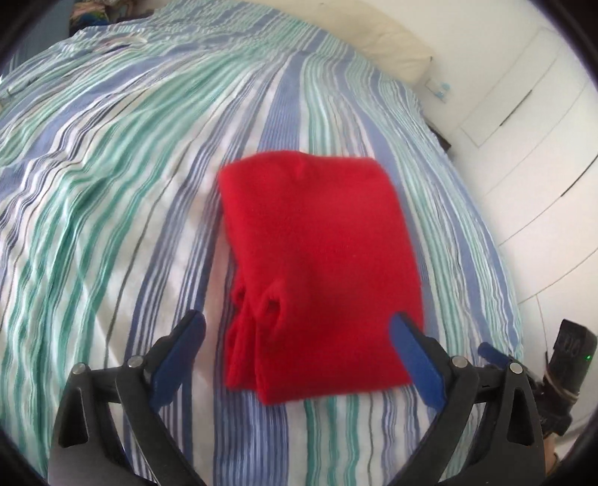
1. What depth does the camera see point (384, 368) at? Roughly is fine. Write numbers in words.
Fifteen centimetres.
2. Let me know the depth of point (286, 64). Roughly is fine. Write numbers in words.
Fifty-seven centimetres.
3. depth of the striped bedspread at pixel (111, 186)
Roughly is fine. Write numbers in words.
Fifteen centimetres.
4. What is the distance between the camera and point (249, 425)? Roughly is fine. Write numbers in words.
Eleven centimetres.
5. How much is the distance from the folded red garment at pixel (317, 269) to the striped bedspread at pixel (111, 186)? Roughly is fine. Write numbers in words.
Nineteen centimetres.
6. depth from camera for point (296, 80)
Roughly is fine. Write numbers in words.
Forty-eight centimetres.
